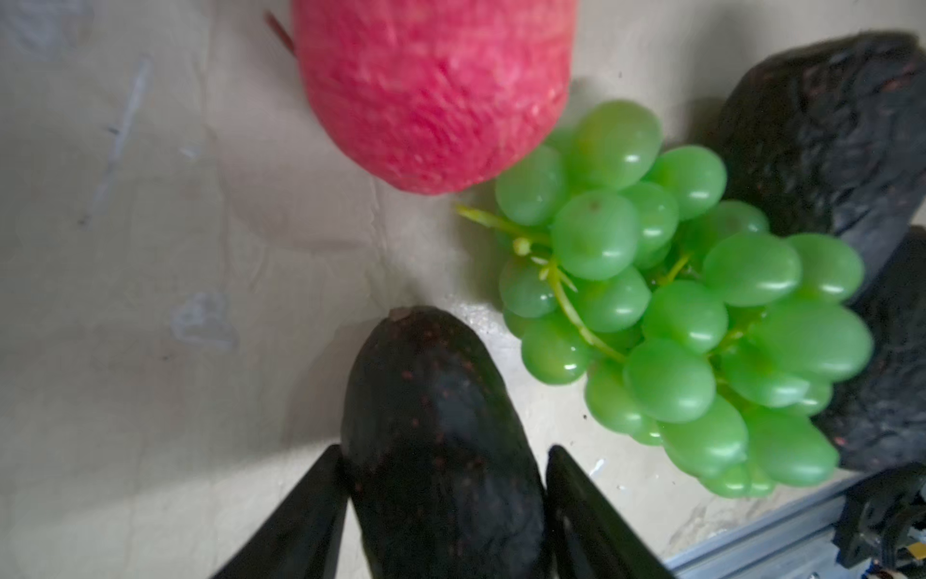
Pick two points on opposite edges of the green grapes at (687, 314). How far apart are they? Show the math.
Real size ≈ 1.6 cm
Edge pixels: (679, 343), (698, 281)
Size in the image = √((698 − 679)² + (343 − 281)²) = 65 px
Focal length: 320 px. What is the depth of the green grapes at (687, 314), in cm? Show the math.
Distance = focal length × real size / size in the image = 320 × 1.6 / 65 = 7.9 cm
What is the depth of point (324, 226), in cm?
9.4
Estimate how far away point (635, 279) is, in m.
0.078
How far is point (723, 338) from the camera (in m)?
0.085
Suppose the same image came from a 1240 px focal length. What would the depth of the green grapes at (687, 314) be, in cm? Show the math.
Distance = focal length × real size / size in the image = 1240 × 1.6 / 65 = 30.5 cm
